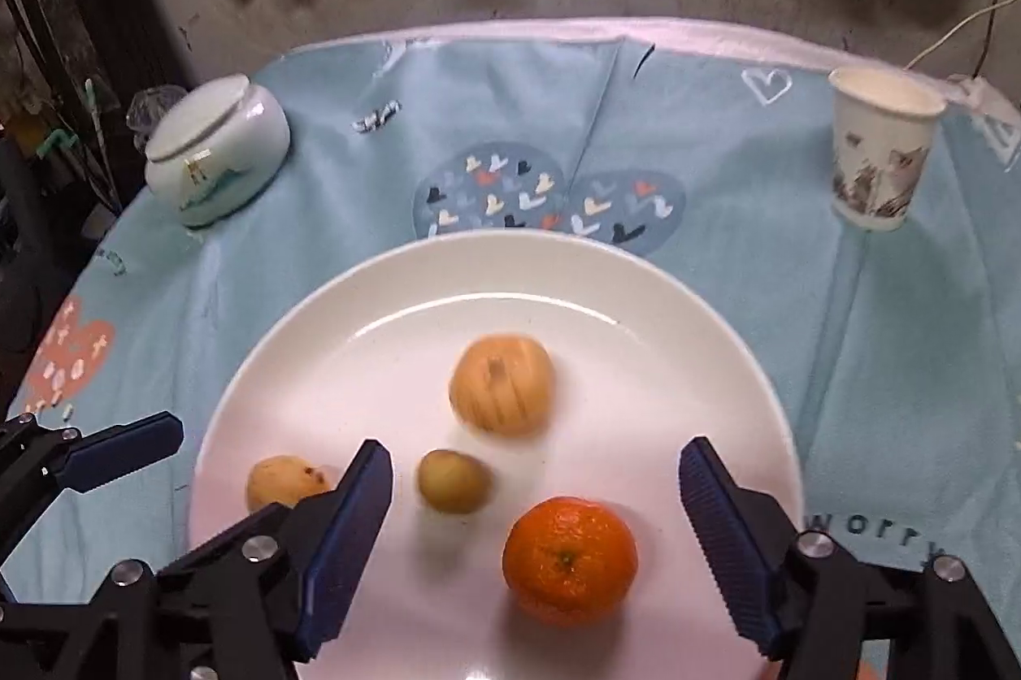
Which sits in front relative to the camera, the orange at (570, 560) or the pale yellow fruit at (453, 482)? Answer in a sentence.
The nearer one is the orange.
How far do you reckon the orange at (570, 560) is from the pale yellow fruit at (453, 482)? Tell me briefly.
About 56 mm, straight-line.
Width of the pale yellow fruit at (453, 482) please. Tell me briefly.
Approximately 29 mm.
